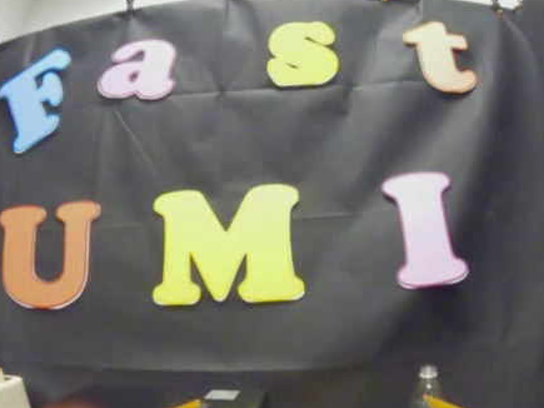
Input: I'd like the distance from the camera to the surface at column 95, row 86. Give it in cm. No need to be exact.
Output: 109 cm
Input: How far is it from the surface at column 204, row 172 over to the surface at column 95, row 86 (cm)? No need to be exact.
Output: 49 cm
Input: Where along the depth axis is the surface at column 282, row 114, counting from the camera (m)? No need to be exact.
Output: 1.04 m
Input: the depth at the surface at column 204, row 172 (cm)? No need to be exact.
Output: 101 cm
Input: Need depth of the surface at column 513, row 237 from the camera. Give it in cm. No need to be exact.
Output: 87 cm
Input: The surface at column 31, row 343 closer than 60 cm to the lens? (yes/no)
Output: no
